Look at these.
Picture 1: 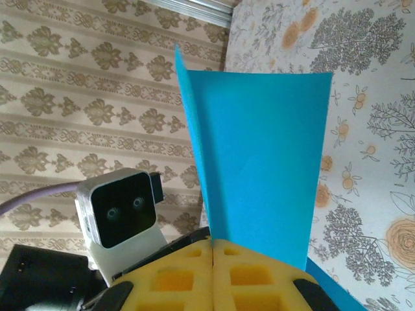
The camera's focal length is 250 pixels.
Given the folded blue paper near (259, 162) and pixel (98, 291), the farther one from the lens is pixel (98, 291).
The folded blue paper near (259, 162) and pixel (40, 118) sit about 646 millimeters from each other.
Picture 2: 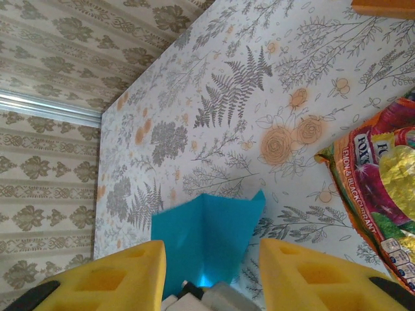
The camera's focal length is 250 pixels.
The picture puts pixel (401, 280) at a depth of 166 millimeters.
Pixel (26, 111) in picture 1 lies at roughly 593 millimeters from the camera.
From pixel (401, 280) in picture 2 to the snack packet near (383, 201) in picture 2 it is 52 millimeters.
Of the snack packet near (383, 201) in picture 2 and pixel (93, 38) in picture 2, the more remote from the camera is pixel (93, 38) in picture 2.
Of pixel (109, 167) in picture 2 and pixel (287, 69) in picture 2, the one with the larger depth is pixel (109, 167) in picture 2.
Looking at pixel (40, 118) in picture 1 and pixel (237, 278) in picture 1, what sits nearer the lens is pixel (237, 278) in picture 1.
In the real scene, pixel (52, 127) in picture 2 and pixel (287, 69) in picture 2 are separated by 754 millimeters, point to point.
